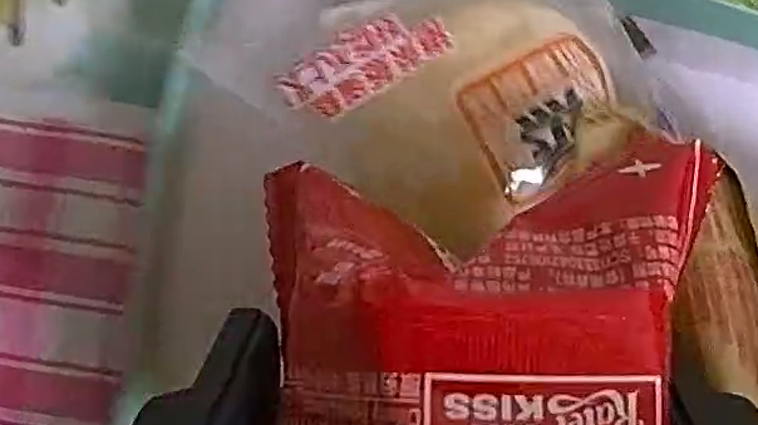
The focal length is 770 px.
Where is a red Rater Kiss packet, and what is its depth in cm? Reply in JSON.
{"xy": [510, 369], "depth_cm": 8.8}
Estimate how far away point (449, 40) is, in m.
0.148
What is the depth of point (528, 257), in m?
0.099
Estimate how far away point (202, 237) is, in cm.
15.1
